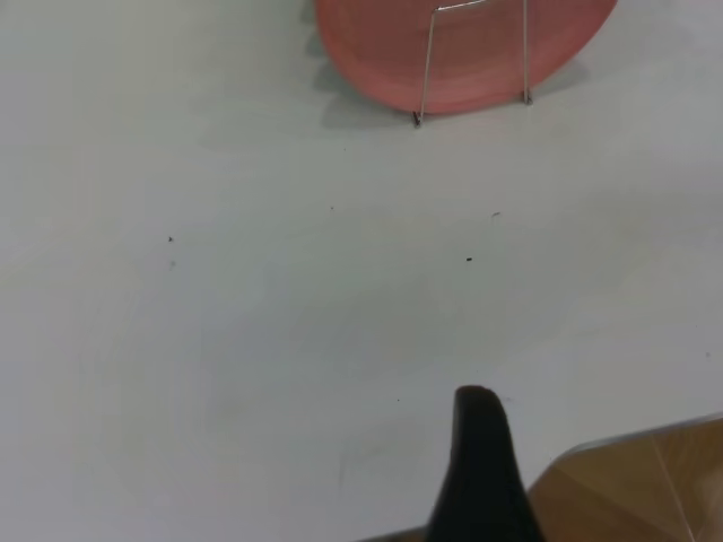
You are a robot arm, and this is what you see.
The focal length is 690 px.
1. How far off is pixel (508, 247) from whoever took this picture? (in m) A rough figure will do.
~0.47 m.
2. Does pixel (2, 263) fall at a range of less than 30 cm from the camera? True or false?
False.
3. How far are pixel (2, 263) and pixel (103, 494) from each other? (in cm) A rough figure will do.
~19 cm.
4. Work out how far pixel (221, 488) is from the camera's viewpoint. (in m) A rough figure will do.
~0.42 m.
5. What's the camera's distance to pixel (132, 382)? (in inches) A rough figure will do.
~18 in.
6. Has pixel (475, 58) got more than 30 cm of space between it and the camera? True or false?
True.
